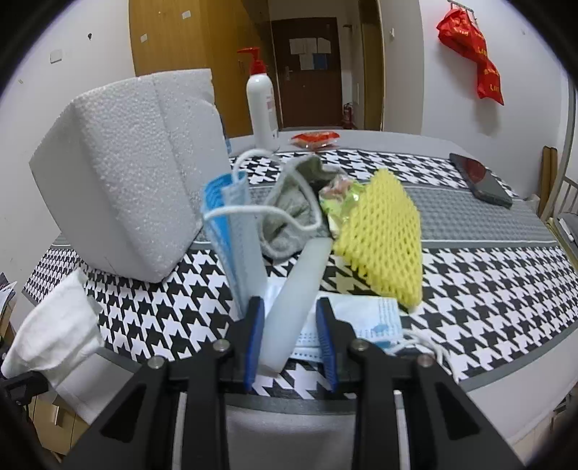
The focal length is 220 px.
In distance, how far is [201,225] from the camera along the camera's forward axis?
8.57 inches

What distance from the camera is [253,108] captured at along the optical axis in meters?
0.309

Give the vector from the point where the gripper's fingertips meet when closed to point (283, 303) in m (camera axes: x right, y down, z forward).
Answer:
(-0.004, -0.004, -0.007)

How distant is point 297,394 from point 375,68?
2921mm

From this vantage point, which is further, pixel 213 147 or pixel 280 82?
pixel 280 82

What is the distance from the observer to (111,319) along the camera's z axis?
0.143 m

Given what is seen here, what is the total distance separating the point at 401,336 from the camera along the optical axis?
112 millimetres

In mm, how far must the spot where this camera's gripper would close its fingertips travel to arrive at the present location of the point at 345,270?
57

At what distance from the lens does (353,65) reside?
239.4cm

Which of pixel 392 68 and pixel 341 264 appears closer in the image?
pixel 341 264

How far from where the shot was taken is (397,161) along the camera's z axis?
31.4cm

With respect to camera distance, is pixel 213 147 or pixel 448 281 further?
pixel 213 147

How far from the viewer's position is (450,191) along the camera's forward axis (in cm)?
23.8

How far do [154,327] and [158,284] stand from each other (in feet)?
0.150

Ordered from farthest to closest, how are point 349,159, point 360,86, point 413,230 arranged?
point 360,86 > point 349,159 > point 413,230

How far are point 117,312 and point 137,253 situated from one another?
6.7 cm

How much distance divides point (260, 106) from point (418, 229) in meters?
0.298

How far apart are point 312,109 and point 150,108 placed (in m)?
3.879

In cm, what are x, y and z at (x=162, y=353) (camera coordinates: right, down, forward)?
(-8.8, 7.5, 12.3)

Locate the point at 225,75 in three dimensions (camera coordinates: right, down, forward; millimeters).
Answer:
(-475, -1262, 1224)

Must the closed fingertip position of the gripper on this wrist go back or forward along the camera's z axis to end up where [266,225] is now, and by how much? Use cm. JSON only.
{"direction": "forward", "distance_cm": 4.5}

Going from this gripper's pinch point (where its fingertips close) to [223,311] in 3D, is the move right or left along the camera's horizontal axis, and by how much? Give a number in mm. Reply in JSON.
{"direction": "left", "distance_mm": 48}

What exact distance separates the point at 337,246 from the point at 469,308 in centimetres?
11.7

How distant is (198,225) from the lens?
8.32 inches

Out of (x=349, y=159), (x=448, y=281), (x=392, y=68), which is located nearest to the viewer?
(x=448, y=281)

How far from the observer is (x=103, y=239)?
13.7 cm

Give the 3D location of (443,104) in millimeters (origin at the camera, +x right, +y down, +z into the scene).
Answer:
(902, -829, 861)
